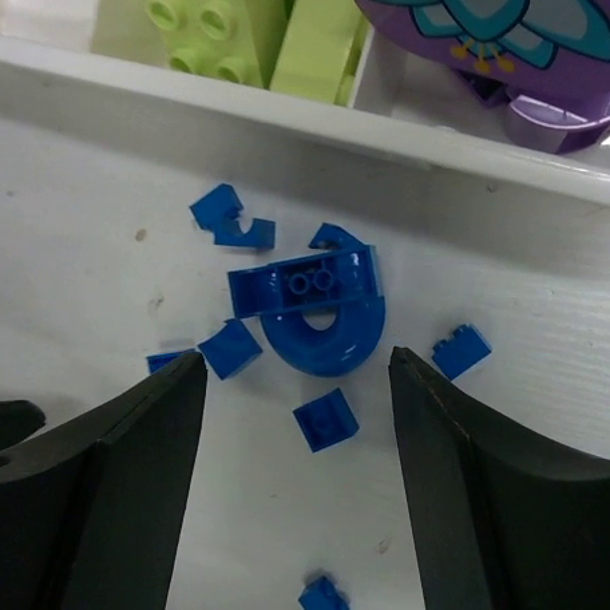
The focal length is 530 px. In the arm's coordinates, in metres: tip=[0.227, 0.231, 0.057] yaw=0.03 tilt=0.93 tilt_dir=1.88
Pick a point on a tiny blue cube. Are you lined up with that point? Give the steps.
Tiny blue cube: pixel (327, 419)
Where the gripper would land if lowered straight down: (325, 352)
Offset right in the image ≈ -0.002 m
Offset up in the image ≈ -0.022 m
Image right, in the arm's axes = (cos(yaw), sin(yaw)) = (cos(0.03), sin(0.03)) = (1.000, 0.030)
Image up, in the arm's axes = (-sin(yaw), cos(yaw)) = (-0.030, 1.000)
Move = offset right × image right + offset up × image up = -0.002 × (1.000, 0.030) + (-0.022) × (-0.030, 1.000) = (-0.001, -0.022) m
Target = tip + move = (0.227, 0.231) + (-0.001, -0.022) = (0.226, 0.209) m
Length of the move = √((-0.001)² + (-0.022)²) = 0.022 m
Lined up (within 0.02 m)? 0.022 ≥ 0.02, so no
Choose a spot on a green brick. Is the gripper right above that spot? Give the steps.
Green brick: pixel (220, 18)
Where the gripper would land if lowered straight down: (325, 352)
Offset right in the image ≈ -0.009 m
Offset up in the image ≈ 0.087 m
Image right, in the arm's axes = (cos(yaw), sin(yaw)) = (cos(0.03), sin(0.03)) = (1.000, 0.030)
Image up, in the arm's axes = (-sin(yaw), cos(yaw)) = (-0.030, 1.000)
Move = offset right × image right + offset up × image up = -0.009 × (1.000, 0.030) + 0.087 × (-0.030, 1.000) = (-0.012, 0.087) m
Target = tip + move = (0.227, 0.231) + (-0.012, 0.087) = (0.215, 0.318) m
Length of the move = √((-0.012)² + 0.087²) = 0.088 m
Lined up (within 0.02 m)? 0.088 ≥ 0.02, so no
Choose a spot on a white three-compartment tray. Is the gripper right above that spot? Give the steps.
White three-compartment tray: pixel (70, 22)
Where the gripper would land if lowered straight down: (325, 352)
Offset right in the image ≈ -0.104 m
Offset up in the image ≈ 0.128 m
Image right, in the arm's axes = (cos(yaw), sin(yaw)) = (cos(0.03), sin(0.03)) = (1.000, 0.030)
Image up, in the arm's axes = (-sin(yaw), cos(yaw)) = (-0.030, 1.000)
Move = offset right × image right + offset up × image up = -0.104 × (1.000, 0.030) + 0.128 × (-0.030, 1.000) = (-0.108, 0.125) m
Target = tip + move = (0.227, 0.231) + (-0.108, 0.125) = (0.119, 0.356) m
Length of the move = √((-0.108)² + 0.125²) = 0.165 m
Lined up (within 0.02 m)? 0.165 ≥ 0.02, so no
